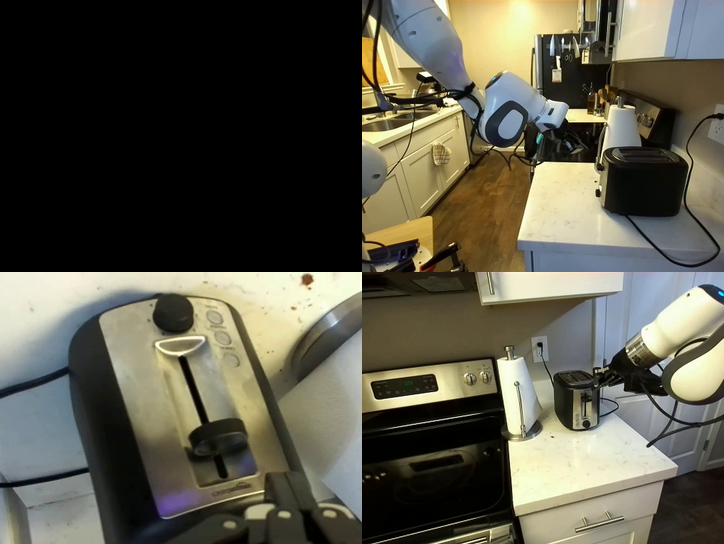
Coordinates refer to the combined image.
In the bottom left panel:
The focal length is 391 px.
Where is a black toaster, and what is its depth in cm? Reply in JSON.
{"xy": [99, 414], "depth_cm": 26.8}
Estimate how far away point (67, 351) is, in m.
0.326
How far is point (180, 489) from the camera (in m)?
0.232
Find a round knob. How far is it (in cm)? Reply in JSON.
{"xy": [173, 312], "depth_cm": 26.9}
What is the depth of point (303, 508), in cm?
13.7
